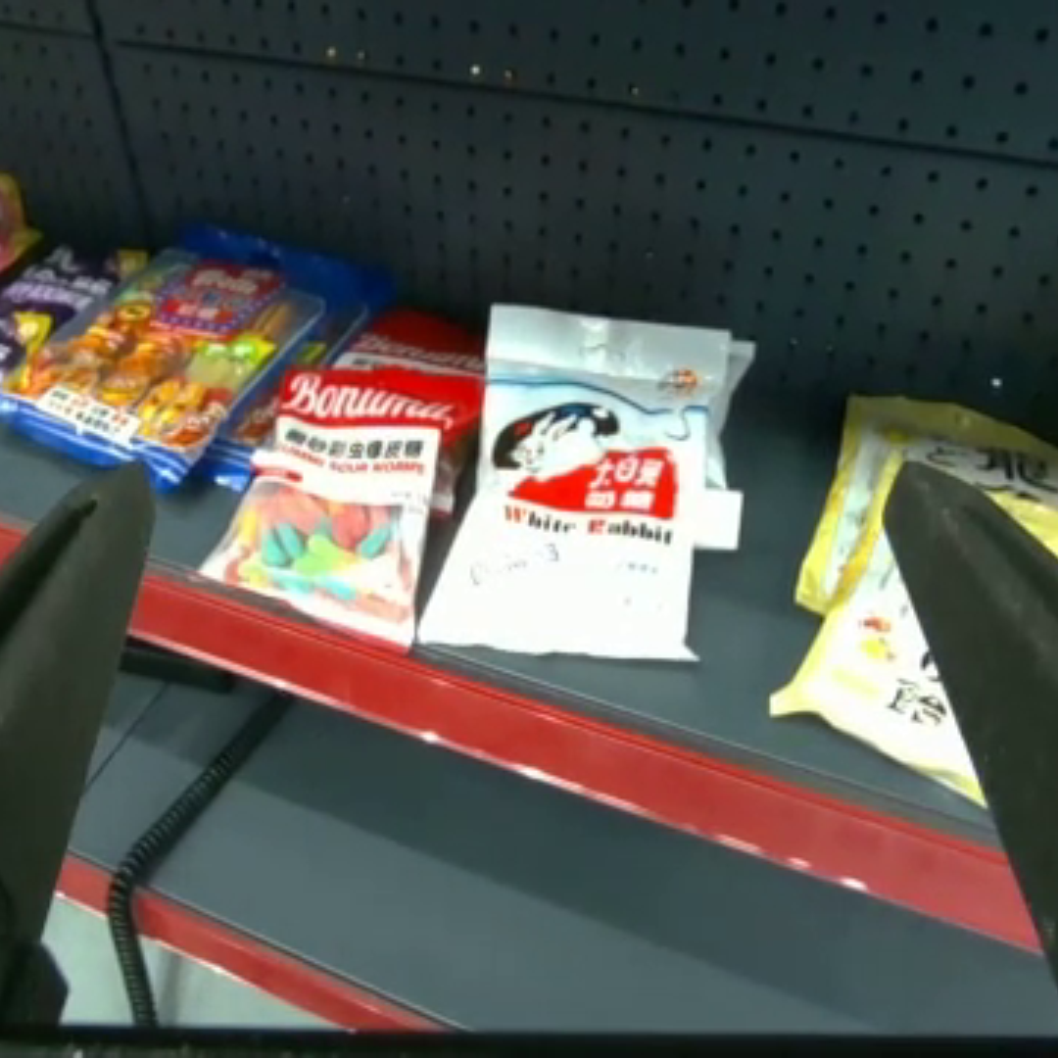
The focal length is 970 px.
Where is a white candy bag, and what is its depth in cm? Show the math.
Location: (565, 583)
Opposite edges: (481, 475), (697, 502)
Size in the image = √((697 − 481)² + (502 − 475)²) = 218 px
Real size ≈ 11.6 cm
Depth = focal length × real size ÷ size in the image = 970 × 11.6 ÷ 218 = 51.6 cm
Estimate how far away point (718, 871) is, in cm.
81.9
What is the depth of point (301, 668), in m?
0.521
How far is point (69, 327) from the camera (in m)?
0.649
